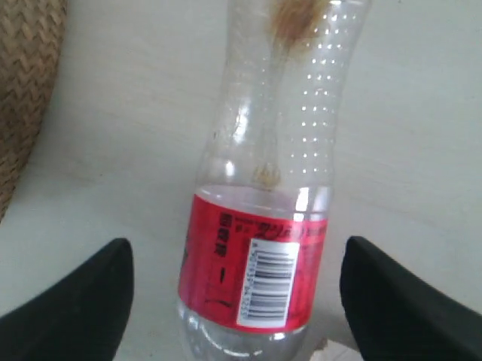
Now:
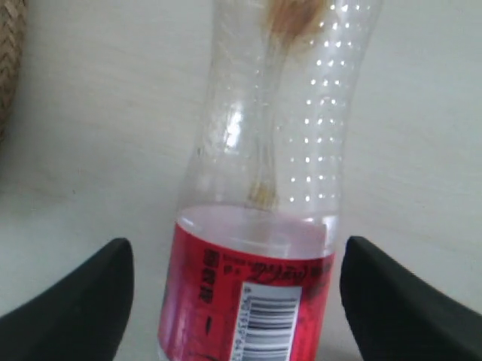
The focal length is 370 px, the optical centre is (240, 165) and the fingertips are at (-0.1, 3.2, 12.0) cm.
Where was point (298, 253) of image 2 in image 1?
[296, 215]
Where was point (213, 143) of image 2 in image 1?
[226, 129]
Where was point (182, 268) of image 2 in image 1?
[201, 229]
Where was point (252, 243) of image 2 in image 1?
[259, 207]
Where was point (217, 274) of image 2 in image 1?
[230, 233]
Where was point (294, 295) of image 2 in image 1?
[292, 251]
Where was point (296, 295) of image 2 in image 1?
[294, 250]
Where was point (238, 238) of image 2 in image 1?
[247, 203]
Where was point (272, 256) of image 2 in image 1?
[275, 217]
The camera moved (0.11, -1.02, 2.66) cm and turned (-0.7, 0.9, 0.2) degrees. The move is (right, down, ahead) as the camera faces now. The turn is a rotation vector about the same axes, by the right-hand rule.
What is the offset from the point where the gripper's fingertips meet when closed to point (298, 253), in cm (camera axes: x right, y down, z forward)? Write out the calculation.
Match in image 1: (296, 215)
Lens distortion: small
With the camera's turn undone = (296, 215) rotated by (0.7, -0.9, -0.2) degrees = (290, 210)
Shift in y = 210 - 253 = -43 px
Pixels from centre = 210 - 165 = 45 px
Depth = (focal length * move down - pixels from centre * move ahead) / shift = (370 * (-1.02) - 45 * 2.66) / (-43) = (-377.4 - 119.7) / (-43) = -497.1 / (-43) = 11.6 cm
Right of the camera = (x - centre x) * depth / focal length = (298 - 240) * 11.6 / 370 = 1.8 cm
Down from the camera = (y - centre y) * depth / focal length = (253 - 165) * 11.6 / 370 = 2.8 cm
Offset = (right, down, depth) - fingertips = (1.8, 2.8, 11.6) - (-0.1, 3.2, 12.0) = (1.9, -0.4, -0.4) cm
Between the fingers? yes
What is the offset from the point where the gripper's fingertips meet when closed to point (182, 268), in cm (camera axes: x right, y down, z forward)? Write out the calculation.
Match in image 1: (201, 229)
Lens distortion: small
With the camera's turn undone = (201, 229) rotated by (0.7, -0.9, -0.2) degrees = (195, 225)
Shift in y = 225 - 268 = -43 px
Pixels from centre = 225 - 165 = 60 px
Depth = (focal length * move down - pixels from centre * move ahead) / shift = (370 * (-1.02) - 60 * 2.66) / (-43) = (-377.4 - 159.6) / (-43) = -537 / (-43) = 12.5 cm
Right of the camera = (x - centre x) * depth / focal length = (182 - 240) * 12.5 / 370 = -2.0 cm
Down from the camera = (y - centre y) * depth / focal length = (268 - 165) * 12.5 / 370 = 3.5 cm
Offset = (right, down, depth) - fingertips = (-2.0, 3.5, 12.5) - (-0.1, 3.2, 12.0) = (-1.9, 0.3, 0.5) cm
Between the fingers? yes
